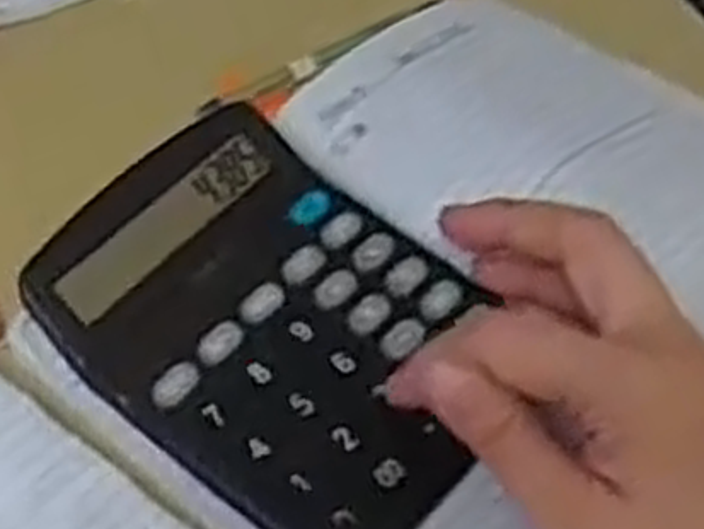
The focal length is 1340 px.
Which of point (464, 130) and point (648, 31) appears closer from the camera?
point (464, 130)

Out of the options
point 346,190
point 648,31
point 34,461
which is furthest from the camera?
point 648,31

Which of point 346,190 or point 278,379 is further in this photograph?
point 346,190

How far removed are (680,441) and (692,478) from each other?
10 millimetres

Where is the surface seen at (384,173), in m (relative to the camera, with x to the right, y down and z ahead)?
(0.012, -0.034, 0.500)

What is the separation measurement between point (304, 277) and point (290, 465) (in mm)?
70

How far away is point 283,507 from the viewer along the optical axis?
406 mm

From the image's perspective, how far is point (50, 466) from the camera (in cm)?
41.1

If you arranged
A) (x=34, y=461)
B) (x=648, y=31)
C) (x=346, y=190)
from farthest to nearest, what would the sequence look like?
(x=648, y=31) → (x=346, y=190) → (x=34, y=461)

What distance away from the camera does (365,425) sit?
0.419 metres

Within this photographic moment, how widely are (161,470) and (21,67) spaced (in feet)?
0.726

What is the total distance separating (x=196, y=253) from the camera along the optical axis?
0.447 meters

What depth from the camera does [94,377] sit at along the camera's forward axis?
1.371 feet

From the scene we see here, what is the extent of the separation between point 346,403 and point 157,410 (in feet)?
0.194

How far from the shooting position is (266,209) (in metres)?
0.463

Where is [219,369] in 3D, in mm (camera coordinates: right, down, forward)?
(-42, 33, 423)

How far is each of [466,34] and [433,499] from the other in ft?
0.693

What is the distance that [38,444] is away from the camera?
416mm

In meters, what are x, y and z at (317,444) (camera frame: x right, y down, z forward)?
(-0.011, 0.055, 0.414)

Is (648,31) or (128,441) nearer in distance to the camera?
(128,441)

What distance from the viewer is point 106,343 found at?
16.58 inches

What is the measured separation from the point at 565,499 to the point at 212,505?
0.347 feet

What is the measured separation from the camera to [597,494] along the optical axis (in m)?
0.372
